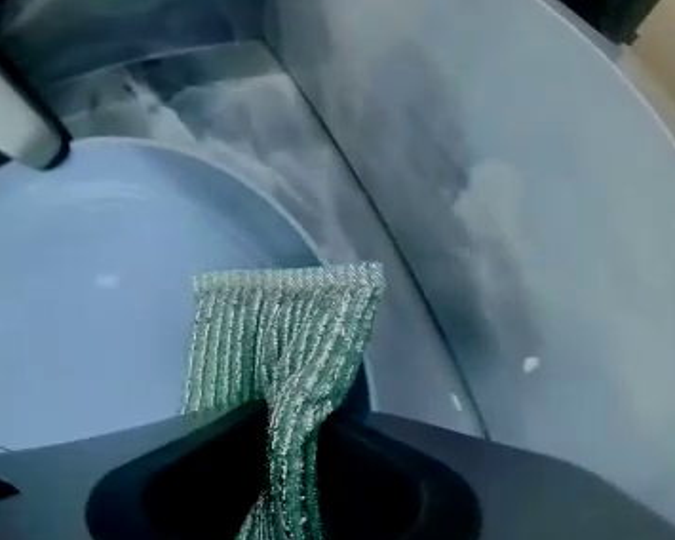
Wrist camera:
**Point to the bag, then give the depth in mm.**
not visible

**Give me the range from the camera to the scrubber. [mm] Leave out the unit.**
105

